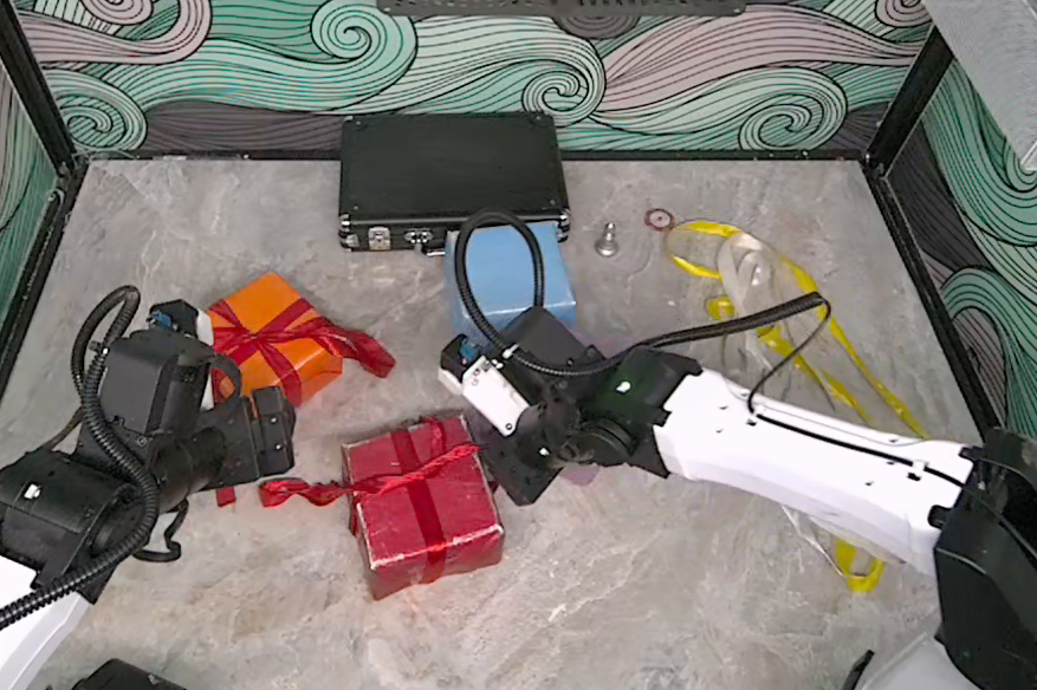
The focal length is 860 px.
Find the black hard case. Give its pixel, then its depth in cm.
(427, 178), 116.1 cm
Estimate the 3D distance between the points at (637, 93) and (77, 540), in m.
0.950
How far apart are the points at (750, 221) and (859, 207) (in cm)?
15.9
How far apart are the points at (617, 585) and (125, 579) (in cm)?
49.1
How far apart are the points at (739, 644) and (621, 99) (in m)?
0.699
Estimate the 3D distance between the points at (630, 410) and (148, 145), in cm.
91.7
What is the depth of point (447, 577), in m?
0.844
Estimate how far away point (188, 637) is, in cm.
82.4
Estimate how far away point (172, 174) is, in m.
1.225
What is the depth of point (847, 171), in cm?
122.8
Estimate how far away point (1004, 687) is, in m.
0.465
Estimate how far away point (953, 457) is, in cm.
47.5
